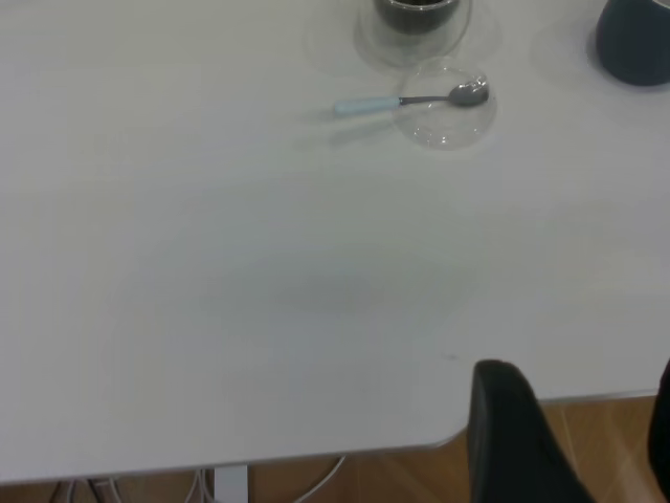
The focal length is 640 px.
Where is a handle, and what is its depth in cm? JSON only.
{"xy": [352, 107], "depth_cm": 57.0}
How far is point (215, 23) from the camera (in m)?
0.616
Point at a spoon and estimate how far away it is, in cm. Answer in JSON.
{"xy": [471, 93], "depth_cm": 57.2}
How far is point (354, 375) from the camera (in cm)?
47.2
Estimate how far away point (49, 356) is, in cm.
48.1
